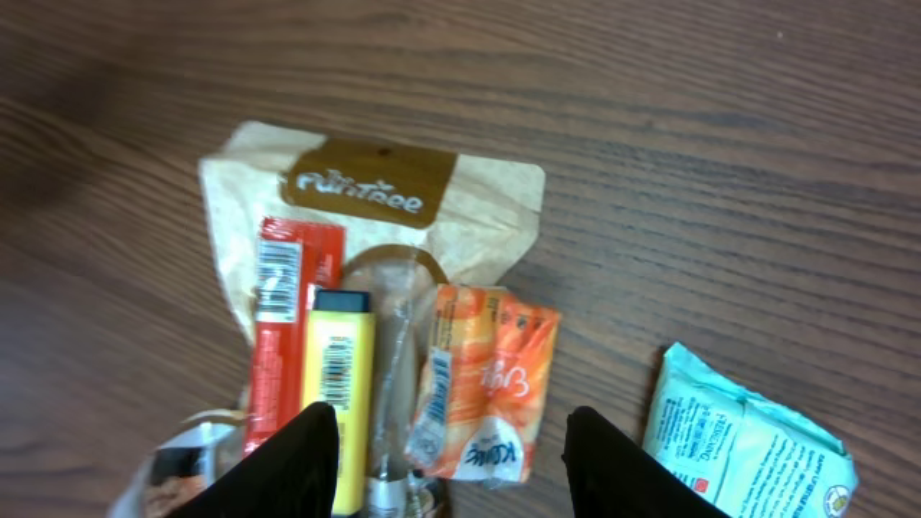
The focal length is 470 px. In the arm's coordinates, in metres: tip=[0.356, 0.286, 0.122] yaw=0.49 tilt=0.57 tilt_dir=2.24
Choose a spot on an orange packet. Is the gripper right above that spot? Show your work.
Orange packet: at (494, 333)
Going straight down, the gripper lands at: (482, 378)
Gap right in the image ≈ 0.004 m
Gap up in the image ≈ 0.017 m
Image right, in the arm's axes = (cos(yaw), sin(yaw)) = (cos(0.49), sin(0.49)) = (0.882, 0.471)
Image up, in the arm's axes = (-sin(yaw), cos(yaw)) = (-0.471, 0.882)
Move = gap right · image right + gap up · image up = 0.004 · (0.882, 0.471) + 0.017 · (-0.471, 0.882) = (-0.004, 0.017) m
New position = tip + move = (0.356, 0.286) + (-0.004, 0.017) = (0.352, 0.303) m
Length of the move = √((-0.004)² + 0.017²) = 0.017 m
Lined up (within 0.02 m)? 0.017 < 0.02, so yes
